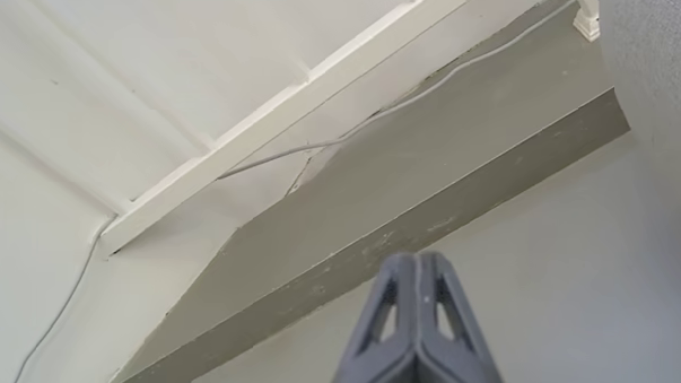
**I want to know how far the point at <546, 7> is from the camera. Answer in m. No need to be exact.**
It's about 0.89 meters away.

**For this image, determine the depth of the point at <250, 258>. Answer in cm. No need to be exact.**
Around 98 centimeters.

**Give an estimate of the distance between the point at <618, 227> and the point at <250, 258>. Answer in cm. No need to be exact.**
I get 61 centimeters.

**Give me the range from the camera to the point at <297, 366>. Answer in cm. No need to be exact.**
It's roughly 81 centimeters from the lens.

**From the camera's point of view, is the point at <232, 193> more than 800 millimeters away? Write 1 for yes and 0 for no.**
1

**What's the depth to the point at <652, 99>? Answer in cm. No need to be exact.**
Close to 35 centimeters.

